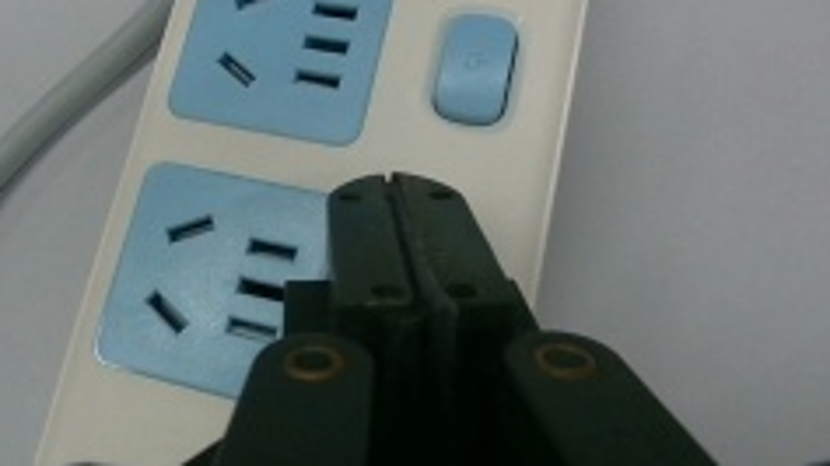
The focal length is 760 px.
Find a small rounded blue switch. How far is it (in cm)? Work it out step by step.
Location: (474, 64)
Edges: (439, 62), (508, 75)
Apparent span = √((508 - 439)² + (75 - 62)²) = 70 px
Real span ≈ 1.1 cm
Depth = focal length · real span / apparent span = 760 · 1.1 / 70 = 11.9 cm
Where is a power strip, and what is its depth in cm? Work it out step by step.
Location: (369, 54)
Edges: (157, 67), (551, 180)
Apparent span = √((551 - 157)² + (180 - 67)²) = 410 px
Real span ≈ 6.9 cm
Depth = focal length · real span / apparent span = 760 · 6.9 / 410 = 12.8 cm
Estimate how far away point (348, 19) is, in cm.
12.9
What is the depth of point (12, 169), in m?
0.165
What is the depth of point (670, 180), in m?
0.142
